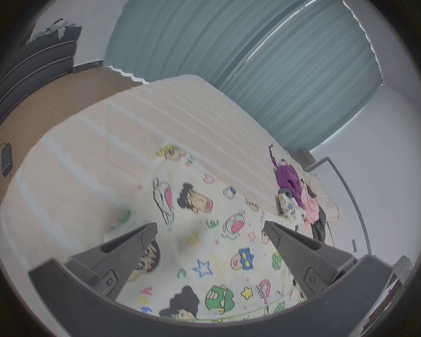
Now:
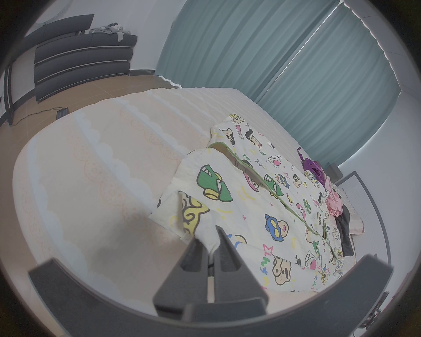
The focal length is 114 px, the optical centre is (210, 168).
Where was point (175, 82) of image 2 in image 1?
[127, 71]
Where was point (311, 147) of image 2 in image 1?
[282, 134]
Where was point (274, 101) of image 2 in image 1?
[242, 86]
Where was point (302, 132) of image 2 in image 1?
[273, 118]
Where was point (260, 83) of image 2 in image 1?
[225, 66]
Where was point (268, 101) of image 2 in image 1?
[235, 86]
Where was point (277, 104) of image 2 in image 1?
[246, 90]
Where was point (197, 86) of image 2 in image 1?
[152, 73]
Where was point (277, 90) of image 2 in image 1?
[245, 74]
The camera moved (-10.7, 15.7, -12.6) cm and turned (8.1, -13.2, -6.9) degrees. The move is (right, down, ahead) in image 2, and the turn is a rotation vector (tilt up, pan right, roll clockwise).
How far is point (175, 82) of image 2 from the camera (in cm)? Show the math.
Same point in image 1: (127, 71)
Lens distortion: too large to triangulate
Depth ~ 144.5 cm
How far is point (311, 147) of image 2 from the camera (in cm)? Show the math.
Same point in image 1: (282, 134)
Lens distortion: too large to triangulate
Depth ~ 133.4 cm
